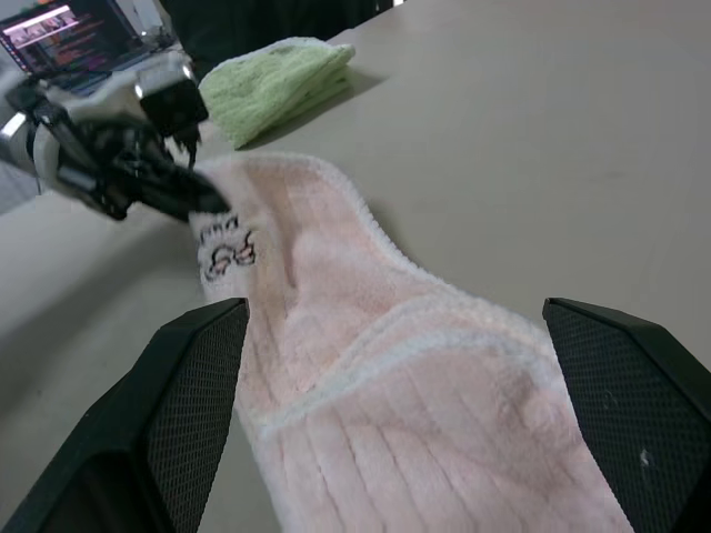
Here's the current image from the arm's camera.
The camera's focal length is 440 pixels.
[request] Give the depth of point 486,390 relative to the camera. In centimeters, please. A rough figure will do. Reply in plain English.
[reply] Along the camera's viewing axis, point 486,390 is 15cm out.
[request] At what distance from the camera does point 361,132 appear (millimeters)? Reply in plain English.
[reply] Measured from the camera, point 361,132 is 389mm away.
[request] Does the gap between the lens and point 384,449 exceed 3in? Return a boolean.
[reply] true
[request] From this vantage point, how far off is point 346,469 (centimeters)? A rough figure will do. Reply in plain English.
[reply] Looking through the camera, point 346,469 is about 15cm away.
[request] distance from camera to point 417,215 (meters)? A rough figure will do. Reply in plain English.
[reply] Seen from the camera, point 417,215 lies at a depth of 0.27m.
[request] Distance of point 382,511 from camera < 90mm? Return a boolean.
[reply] false
